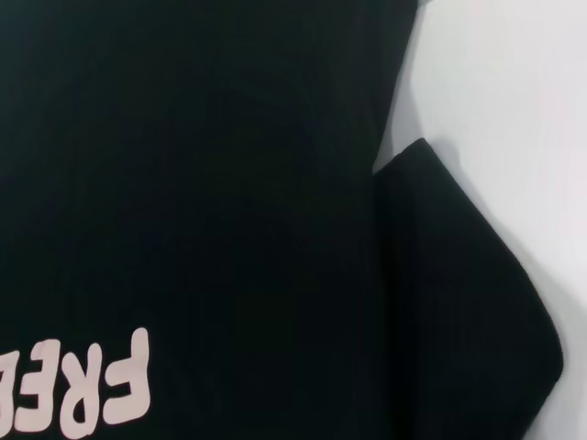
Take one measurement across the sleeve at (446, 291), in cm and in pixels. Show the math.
Actual size ≈ 5.9 cm
Endpoints: (386, 296), (533, 284)
Size in the image = √((533 − 386)² + (296 − 284)²) = 147 px
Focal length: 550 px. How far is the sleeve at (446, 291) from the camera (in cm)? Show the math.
Depth = focal length × actual size ÷ size in the image = 550 × 5.9 ÷ 147 = 22.1 cm
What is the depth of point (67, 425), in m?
0.32
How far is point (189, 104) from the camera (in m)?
0.36
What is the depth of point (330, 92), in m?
0.30
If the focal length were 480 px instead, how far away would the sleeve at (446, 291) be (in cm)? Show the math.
Depth = focal length × actual size ÷ size in the image = 480 × 5.9 ÷ 147 = 19.3 cm
